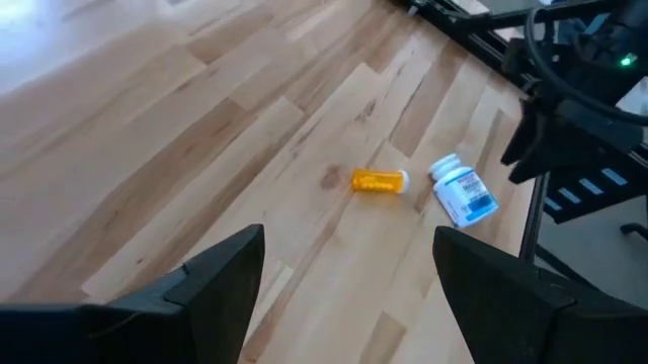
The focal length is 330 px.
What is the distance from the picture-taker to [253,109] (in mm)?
380

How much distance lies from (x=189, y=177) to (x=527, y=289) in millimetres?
310

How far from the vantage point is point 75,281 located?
25.4cm

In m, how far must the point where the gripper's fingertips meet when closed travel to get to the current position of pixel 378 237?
0.26

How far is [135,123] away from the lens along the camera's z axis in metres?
0.33

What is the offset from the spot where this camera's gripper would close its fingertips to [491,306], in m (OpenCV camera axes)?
(0.029, 0.010, -0.033)

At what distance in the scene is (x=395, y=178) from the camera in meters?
0.38

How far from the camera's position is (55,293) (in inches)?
9.73

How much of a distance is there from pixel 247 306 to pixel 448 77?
0.54 m

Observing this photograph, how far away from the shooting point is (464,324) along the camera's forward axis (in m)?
0.09

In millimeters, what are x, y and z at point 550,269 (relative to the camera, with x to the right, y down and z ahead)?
(1059, 402, 1533)

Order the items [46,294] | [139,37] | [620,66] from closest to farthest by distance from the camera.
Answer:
[46,294] → [620,66] → [139,37]

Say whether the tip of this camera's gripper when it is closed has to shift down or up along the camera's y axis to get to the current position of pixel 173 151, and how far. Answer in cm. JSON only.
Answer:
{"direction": "up", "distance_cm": 5.3}

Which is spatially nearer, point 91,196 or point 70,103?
point 91,196

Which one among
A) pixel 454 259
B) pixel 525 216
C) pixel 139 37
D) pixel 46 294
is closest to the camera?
pixel 454 259

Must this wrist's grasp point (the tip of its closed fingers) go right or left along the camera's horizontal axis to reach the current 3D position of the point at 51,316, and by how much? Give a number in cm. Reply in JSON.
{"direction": "left", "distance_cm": 3.9}

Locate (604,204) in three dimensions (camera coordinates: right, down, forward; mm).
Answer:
(554, 40, 643)

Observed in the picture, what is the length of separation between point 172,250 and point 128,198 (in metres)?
0.06

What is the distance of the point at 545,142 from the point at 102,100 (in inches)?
17.15

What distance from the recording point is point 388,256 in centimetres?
35.3

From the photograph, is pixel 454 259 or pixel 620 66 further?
pixel 620 66

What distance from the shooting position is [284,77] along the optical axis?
418 millimetres

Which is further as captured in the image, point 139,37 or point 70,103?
point 139,37

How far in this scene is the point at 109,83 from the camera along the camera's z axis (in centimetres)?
33.6

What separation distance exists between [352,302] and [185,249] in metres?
0.16

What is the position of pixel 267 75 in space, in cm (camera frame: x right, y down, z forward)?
(-7.3, -13.7, 41.1)

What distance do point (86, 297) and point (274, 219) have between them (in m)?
0.16
